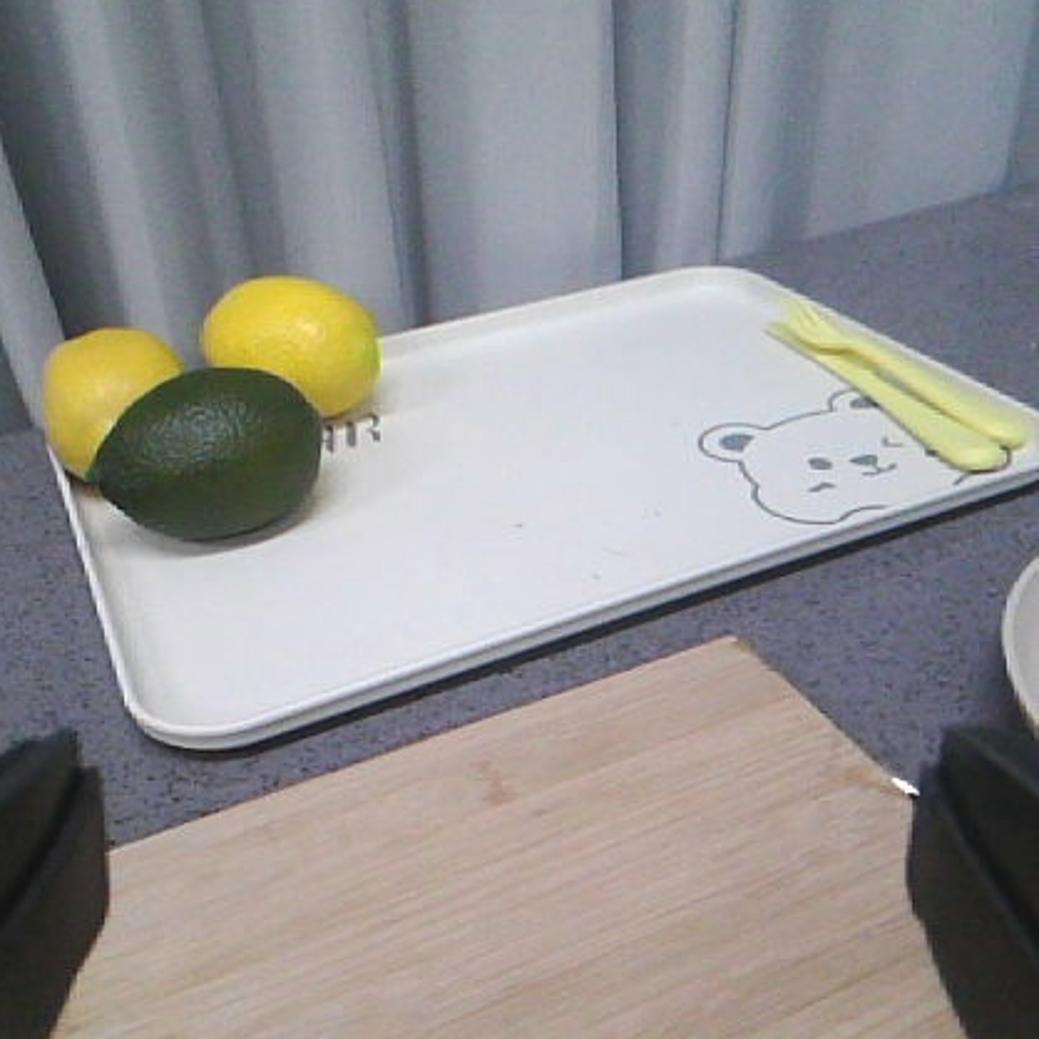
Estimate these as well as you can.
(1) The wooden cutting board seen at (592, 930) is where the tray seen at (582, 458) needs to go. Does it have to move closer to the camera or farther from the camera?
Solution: closer
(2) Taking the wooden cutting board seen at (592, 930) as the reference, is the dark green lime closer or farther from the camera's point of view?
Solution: farther
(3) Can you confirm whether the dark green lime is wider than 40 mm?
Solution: yes
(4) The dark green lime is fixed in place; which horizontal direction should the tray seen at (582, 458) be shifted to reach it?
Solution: left
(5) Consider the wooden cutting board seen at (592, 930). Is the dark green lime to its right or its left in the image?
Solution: left
